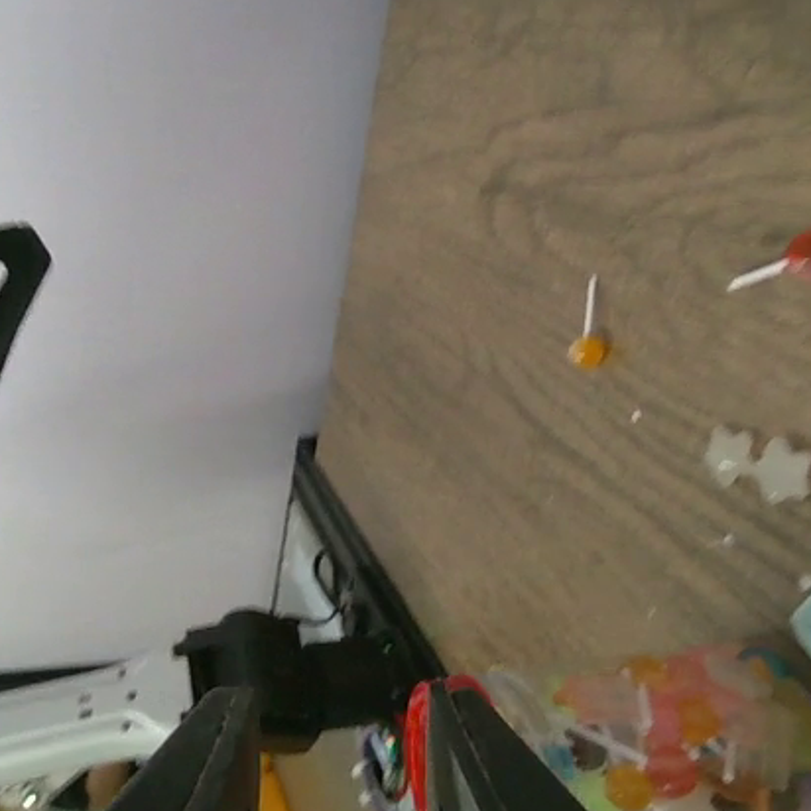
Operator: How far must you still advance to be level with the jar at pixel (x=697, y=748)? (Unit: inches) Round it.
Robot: 4 in
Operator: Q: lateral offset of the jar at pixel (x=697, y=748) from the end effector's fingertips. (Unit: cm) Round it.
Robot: right by 11 cm
